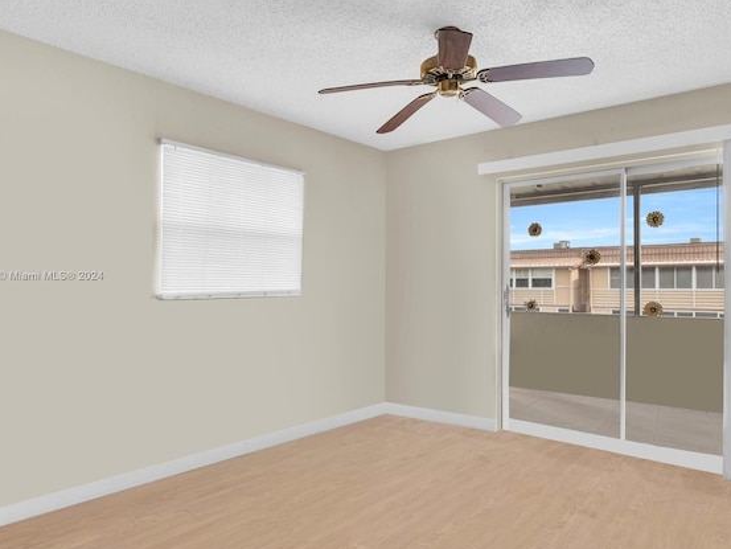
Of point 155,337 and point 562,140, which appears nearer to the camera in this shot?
point 155,337

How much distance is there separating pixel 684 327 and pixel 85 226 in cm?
407

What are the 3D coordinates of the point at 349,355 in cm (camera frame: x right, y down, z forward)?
(-15, 75, 483)

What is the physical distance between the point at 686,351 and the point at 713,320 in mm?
283

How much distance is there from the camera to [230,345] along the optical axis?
3.79 m

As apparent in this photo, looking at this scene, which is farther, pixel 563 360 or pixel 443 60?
pixel 563 360

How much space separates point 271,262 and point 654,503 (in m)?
2.99

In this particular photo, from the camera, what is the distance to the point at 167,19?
8.61 feet

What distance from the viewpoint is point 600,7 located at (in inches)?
98.5

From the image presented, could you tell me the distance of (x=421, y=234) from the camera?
4972mm

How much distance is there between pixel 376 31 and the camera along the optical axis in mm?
2737

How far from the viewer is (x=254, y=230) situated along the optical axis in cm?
394

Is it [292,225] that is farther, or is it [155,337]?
[292,225]

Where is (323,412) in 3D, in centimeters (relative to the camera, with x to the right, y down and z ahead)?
(-37, 121, 453)

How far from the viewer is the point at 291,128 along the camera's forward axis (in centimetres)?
429

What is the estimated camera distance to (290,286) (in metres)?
4.23

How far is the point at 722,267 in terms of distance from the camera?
3581mm

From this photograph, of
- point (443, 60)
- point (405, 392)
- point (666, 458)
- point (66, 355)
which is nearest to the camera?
point (443, 60)

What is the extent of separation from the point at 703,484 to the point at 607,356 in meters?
1.07

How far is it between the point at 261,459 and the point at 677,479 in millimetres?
2799

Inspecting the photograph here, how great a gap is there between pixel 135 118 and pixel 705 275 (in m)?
3.98

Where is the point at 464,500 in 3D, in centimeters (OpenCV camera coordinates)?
(58, 132, 303)

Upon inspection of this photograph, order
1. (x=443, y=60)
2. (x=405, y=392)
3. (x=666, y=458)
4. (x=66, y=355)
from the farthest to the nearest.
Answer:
(x=405, y=392), (x=666, y=458), (x=66, y=355), (x=443, y=60)
